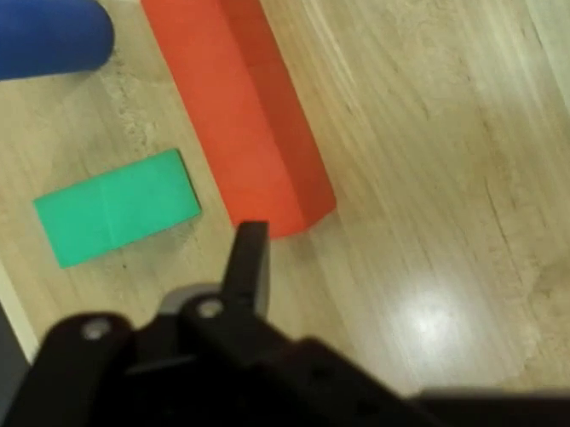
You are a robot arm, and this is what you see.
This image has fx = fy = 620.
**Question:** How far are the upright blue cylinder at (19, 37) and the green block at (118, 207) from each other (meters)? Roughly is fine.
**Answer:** That's roughly 0.09 meters.

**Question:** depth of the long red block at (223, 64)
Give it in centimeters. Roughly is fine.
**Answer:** It's about 26 centimeters away.

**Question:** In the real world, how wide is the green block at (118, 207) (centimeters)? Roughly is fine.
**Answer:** Looks like 4 centimeters.

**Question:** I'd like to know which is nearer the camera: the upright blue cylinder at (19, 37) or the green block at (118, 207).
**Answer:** The upright blue cylinder is closer to the camera.

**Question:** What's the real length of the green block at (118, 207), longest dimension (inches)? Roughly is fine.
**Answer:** 3 inches, roughly.

